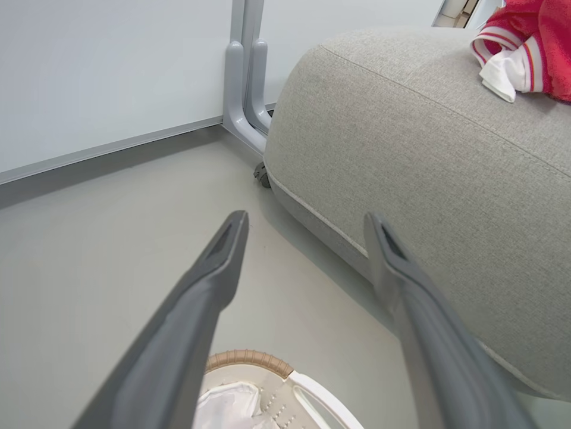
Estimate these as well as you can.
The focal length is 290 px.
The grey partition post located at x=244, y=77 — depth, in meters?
Maybe 0.642 m.

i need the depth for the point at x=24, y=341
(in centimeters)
Close to 35.7 cm.

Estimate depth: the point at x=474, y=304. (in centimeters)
About 33.1 cm from the camera.

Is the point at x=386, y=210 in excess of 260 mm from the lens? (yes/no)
Yes

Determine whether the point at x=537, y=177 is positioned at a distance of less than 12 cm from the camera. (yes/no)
No

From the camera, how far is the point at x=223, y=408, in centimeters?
That's 28.2 cm.

